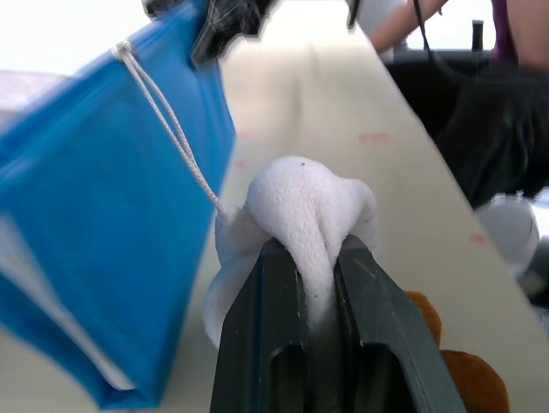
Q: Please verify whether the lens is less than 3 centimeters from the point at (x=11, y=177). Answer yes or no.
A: no
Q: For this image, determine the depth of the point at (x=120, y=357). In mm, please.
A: 99 millimeters
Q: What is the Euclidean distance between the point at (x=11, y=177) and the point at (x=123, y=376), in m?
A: 0.066 meters
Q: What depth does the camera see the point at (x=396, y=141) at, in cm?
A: 23.6 centimeters
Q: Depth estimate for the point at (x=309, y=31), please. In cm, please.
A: 44.1 centimeters
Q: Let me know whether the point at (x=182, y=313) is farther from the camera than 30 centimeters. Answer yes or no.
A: no
